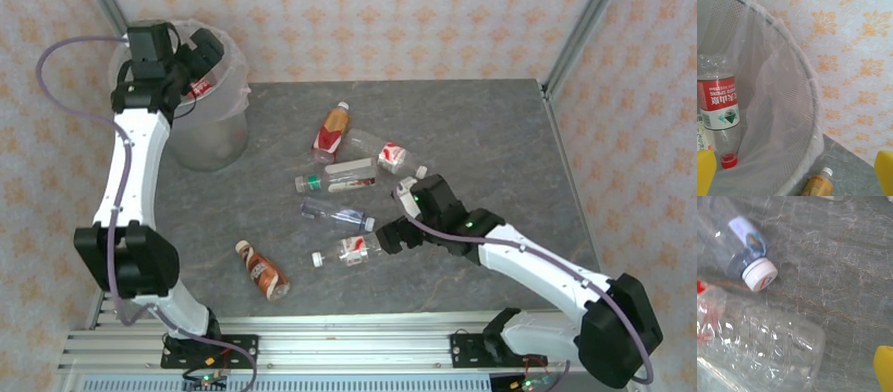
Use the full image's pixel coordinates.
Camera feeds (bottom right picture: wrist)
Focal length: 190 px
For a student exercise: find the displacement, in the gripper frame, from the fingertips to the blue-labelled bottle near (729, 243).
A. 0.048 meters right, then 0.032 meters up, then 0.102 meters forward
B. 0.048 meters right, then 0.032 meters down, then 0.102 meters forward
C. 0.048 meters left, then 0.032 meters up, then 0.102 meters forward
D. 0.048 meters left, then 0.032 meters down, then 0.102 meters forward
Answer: C.
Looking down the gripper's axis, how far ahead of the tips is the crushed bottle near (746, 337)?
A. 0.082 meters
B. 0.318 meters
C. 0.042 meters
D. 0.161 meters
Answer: C.
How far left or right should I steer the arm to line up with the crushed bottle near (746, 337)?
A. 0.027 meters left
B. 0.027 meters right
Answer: A.
